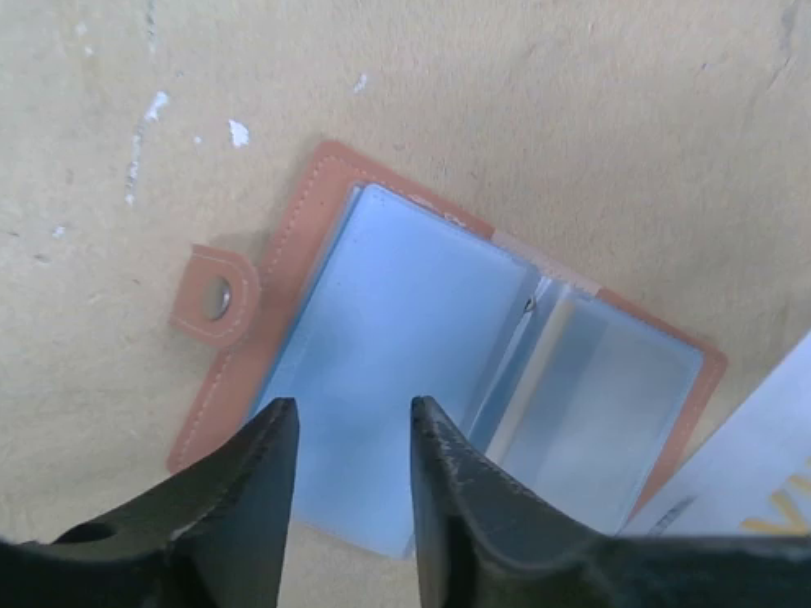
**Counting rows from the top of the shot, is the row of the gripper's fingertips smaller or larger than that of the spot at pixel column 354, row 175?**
larger

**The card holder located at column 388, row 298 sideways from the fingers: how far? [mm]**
right: 9 millimeters

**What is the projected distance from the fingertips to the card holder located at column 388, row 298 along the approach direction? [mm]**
approx. 39 millimeters

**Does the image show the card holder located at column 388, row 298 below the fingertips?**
no

